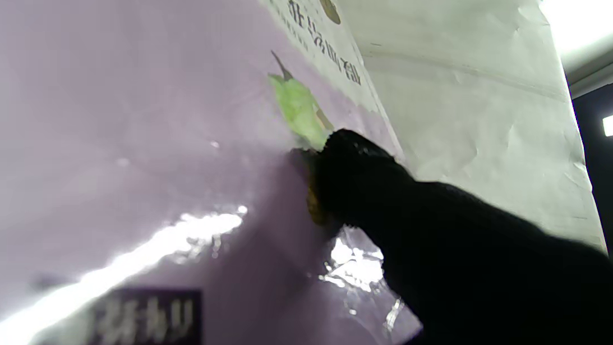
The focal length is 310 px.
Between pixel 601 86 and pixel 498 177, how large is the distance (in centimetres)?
92.9

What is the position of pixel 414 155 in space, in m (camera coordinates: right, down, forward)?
(0.214, -0.034, 0.616)

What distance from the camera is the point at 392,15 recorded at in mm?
741

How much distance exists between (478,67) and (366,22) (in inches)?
10.96

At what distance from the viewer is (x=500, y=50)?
750 mm

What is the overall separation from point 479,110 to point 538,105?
162 mm

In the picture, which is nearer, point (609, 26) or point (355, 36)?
point (355, 36)

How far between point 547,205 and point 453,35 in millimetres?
440

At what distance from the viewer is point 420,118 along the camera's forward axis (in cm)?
64.5

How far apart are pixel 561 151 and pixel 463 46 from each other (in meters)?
0.326

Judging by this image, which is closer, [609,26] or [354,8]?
[354,8]

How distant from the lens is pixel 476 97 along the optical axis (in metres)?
0.686

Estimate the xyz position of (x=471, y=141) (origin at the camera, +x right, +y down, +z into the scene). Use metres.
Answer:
(0.348, -0.065, 0.656)

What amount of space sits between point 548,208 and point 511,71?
1.066 ft

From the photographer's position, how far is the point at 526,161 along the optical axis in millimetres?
677

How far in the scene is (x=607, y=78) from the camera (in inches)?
45.75

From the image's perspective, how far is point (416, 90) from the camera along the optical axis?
2.185 feet

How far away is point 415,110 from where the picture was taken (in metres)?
0.648

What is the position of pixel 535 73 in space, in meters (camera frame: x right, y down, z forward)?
(0.549, -0.237, 0.746)

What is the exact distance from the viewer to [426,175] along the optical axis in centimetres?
61.3
